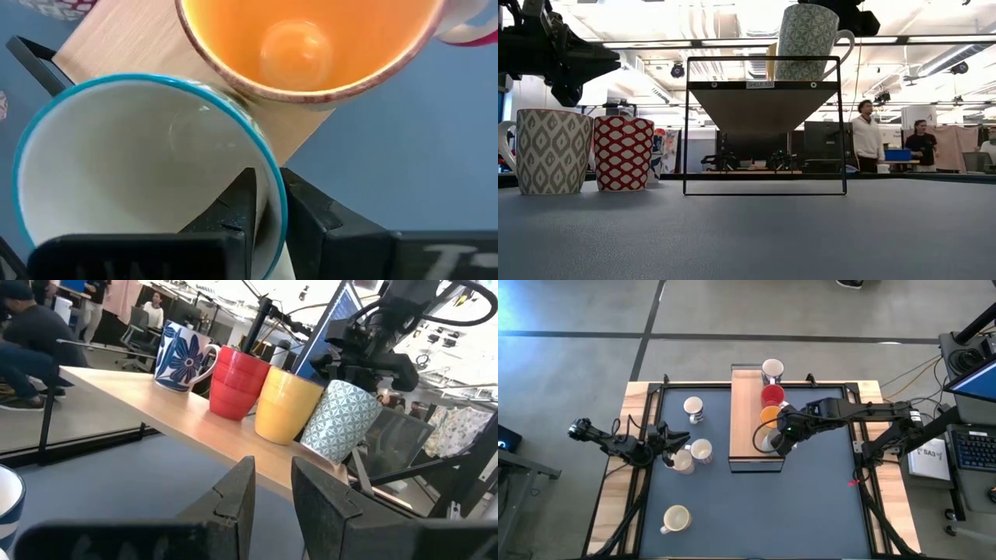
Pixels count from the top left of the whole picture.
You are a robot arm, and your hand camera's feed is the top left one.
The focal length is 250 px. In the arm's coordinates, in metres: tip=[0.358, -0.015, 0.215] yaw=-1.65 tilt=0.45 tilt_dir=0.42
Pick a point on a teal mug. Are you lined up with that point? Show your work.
Teal mug: pixel (148, 166)
Spot straight below the gripper: (295, 161)
Gap right in the picture ≈ -0.071 m
Gap up in the picture ≈ 0.004 m
Picture right, in the arm's axes = (cos(yaw), sin(yaw)) = (cos(-1.65), sin(-1.65)) = (-0.079, -0.997)
Picture up, in the arm's axes = (-sin(yaw), cos(yaw)) = (0.997, -0.079)
Move = gap right × picture right + gap up × picture up = -0.071 × (-0.079, -0.997) + 0.004 × (0.997, -0.079) = (0.010, 0.070) m
Target = tip + move = (0.358, -0.015) + (0.010, 0.070) = (0.368, 0.055) m
Distance to move = √(0.010² + 0.070²) = 0.071 m
Lined up (within 0.02 m)? 0.071 ≥ 0.02, so no
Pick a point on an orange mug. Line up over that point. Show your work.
Orange mug: pixel (310, 46)
Spot straight below the gripper: (295, 161)
Gap right in the picture ≈ 0.017 m
Gap up in the picture ≈ 0.088 m
Picture right, in the arm's axes = (cos(yaw), sin(yaw)) = (cos(-1.65), sin(-1.65)) = (-0.079, -0.997)
Picture up, in the arm's axes = (-sin(yaw), cos(yaw)) = (0.997, -0.079)
Move = gap right × picture right + gap up × picture up = 0.017 × (-0.079, -0.997) + 0.088 × (0.997, -0.079) = (0.086, -0.024) m
Target = tip + move = (0.358, -0.015) + (0.086, -0.024) = (0.444, -0.039) m
Distance to move = √(0.086² + (-0.024)²) = 0.089 m
Lined up to begin with (within 0.02 m)? 0.089 ≥ 0.02, so no
